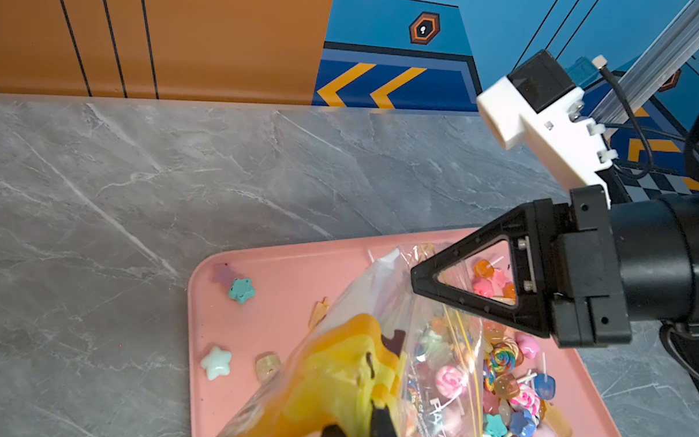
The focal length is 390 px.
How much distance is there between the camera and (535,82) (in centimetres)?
21.3

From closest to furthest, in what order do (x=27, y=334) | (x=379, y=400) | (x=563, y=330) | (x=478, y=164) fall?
1. (x=379, y=400)
2. (x=563, y=330)
3. (x=27, y=334)
4. (x=478, y=164)

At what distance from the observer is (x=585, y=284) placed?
6.51 inches

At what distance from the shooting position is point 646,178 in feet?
1.92

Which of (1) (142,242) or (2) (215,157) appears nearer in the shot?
(1) (142,242)

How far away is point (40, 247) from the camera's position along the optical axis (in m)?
0.35

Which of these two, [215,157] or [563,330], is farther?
[215,157]

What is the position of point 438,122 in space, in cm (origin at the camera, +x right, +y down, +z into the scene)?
(13.8, -14.0, 59.2)

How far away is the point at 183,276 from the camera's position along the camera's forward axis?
36.4 centimetres

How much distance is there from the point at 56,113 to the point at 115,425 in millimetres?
317

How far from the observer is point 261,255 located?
1.267 feet

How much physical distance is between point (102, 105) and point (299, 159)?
226 millimetres

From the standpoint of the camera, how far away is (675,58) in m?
0.62

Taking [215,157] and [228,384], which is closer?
[228,384]

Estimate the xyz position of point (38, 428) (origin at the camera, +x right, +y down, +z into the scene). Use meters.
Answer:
(-0.217, 0.137, 0.281)

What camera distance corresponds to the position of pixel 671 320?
186 millimetres

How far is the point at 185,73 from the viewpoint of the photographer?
48.5 centimetres

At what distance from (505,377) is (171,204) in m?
0.37

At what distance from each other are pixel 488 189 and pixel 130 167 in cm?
44.1

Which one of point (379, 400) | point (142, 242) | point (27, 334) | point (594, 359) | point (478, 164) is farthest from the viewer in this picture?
point (478, 164)

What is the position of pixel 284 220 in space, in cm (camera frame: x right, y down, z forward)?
(-7.0, 0.1, 42.5)

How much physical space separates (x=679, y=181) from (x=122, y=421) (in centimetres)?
78.8

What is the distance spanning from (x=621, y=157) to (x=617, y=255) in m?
0.67
